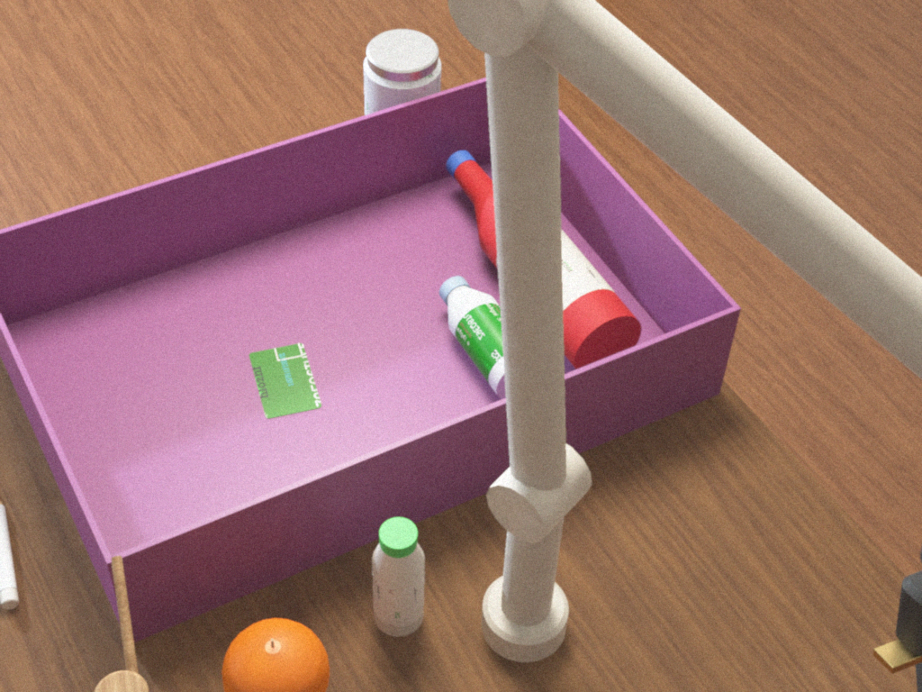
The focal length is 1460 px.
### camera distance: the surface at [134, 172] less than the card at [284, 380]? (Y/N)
N

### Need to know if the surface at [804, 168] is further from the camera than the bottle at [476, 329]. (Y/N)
Y

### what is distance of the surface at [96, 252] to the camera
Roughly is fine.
1.4 m

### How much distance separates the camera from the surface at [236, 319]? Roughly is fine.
1.5 m

